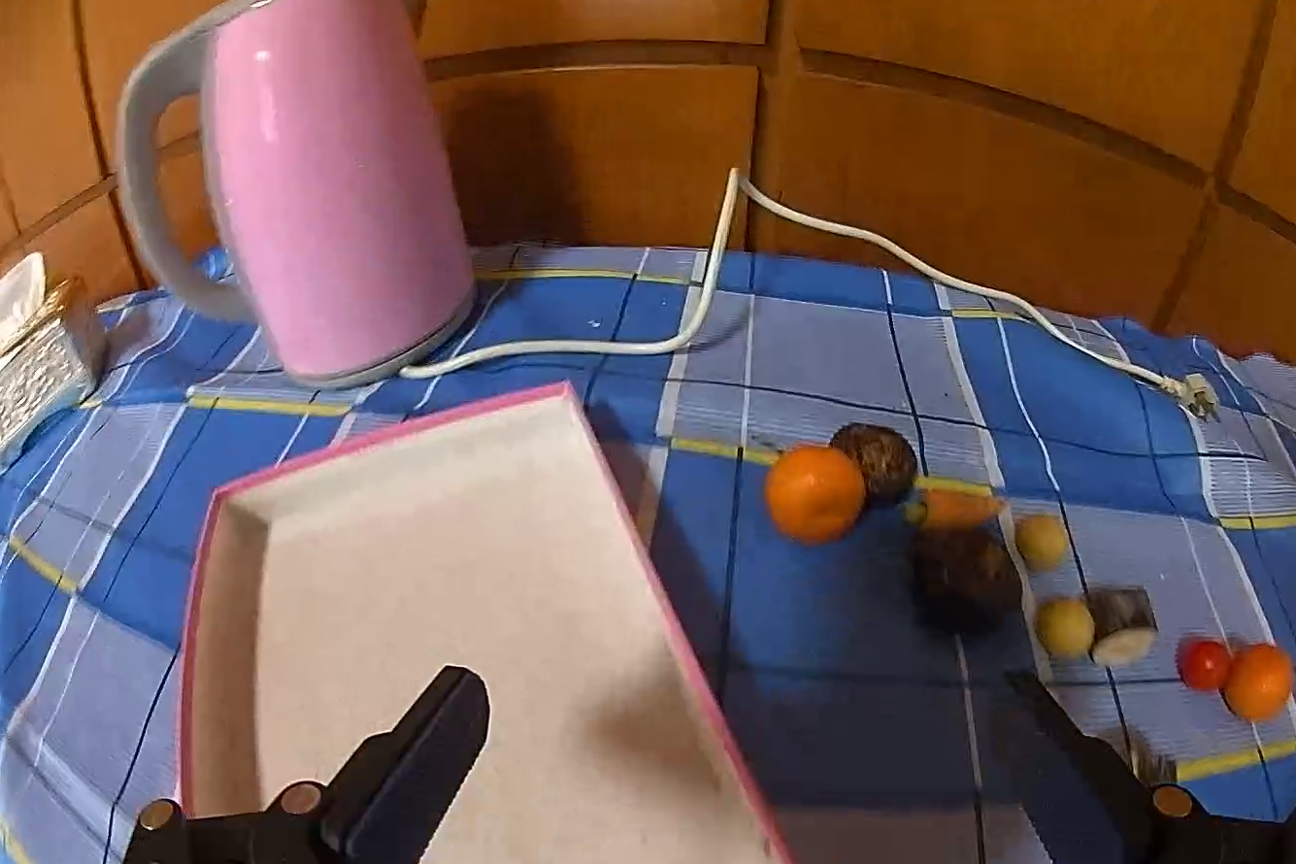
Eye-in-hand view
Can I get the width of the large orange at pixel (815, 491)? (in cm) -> My estimate is 4.1 centimeters.
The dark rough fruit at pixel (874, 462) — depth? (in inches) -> Around 10.4 inches.
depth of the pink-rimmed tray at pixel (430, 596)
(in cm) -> Looks like 21.3 centimeters.
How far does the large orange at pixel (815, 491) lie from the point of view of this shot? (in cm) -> The depth is 23.3 centimeters.
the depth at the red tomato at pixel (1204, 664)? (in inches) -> Roughly 8.1 inches from the viewpoint.
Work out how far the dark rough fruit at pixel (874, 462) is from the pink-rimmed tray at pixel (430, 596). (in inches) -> They're about 7.8 inches apart.
